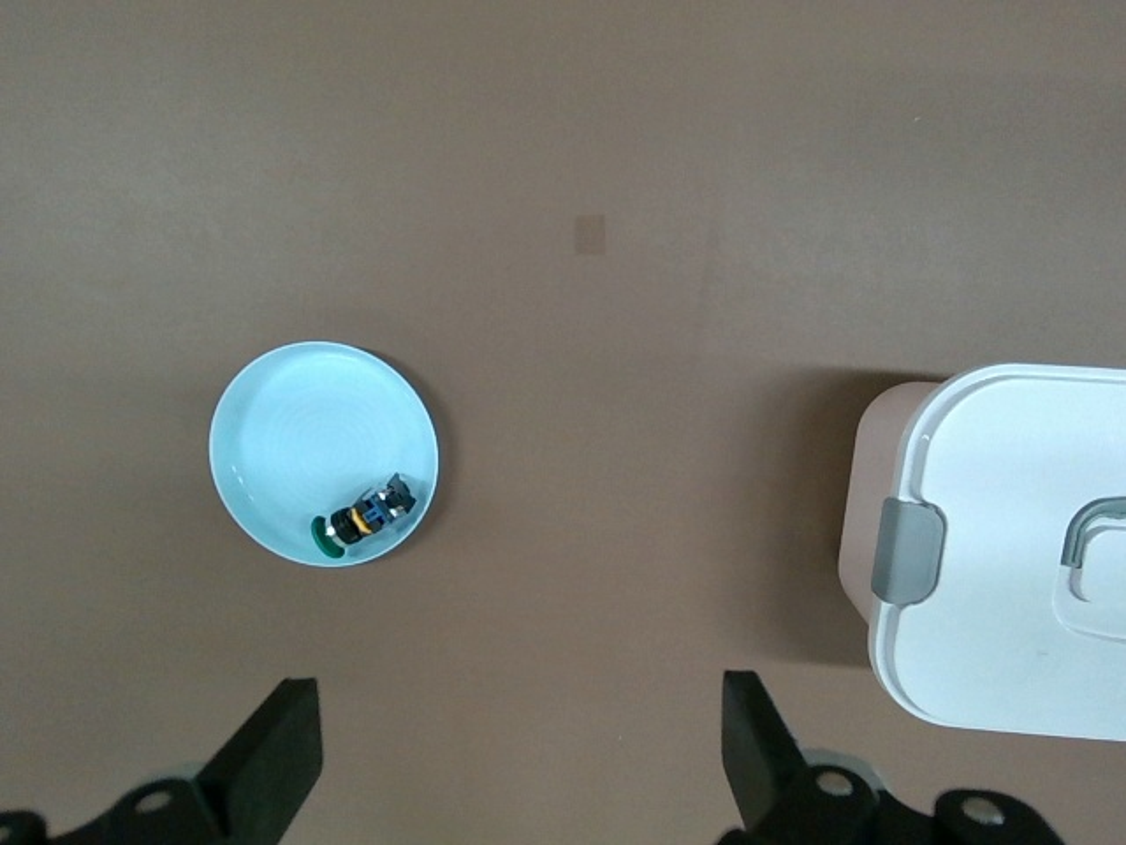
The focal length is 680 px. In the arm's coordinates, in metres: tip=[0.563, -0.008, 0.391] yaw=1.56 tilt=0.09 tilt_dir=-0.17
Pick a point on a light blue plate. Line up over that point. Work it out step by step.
Light blue plate: pixel (319, 421)
Spot straight below the gripper: (562, 420)
Offset right in the image ≈ -0.198 m
Offset up in the image ≈ 0.003 m
Image right, in the arm's axes = (cos(yaw), sin(yaw)) = (cos(1.56), sin(1.56)) = (0.011, 1.000)
Image up, in the arm's axes = (-sin(yaw), cos(yaw)) = (-1.000, 0.011)
Move = offset right × image right + offset up × image up = -0.198 × (0.011, 1.000) + 0.003 × (-1.000, 0.011) = (-0.005, -0.198) m
New position = tip + move = (0.563, -0.008) + (-0.005, -0.198) = (0.558, -0.206) m
Length of the move = √((-0.005)² + (-0.198)²) = 0.198 m
Lined up before moving (within 0.02 m)? 0.198 ≥ 0.02, so no
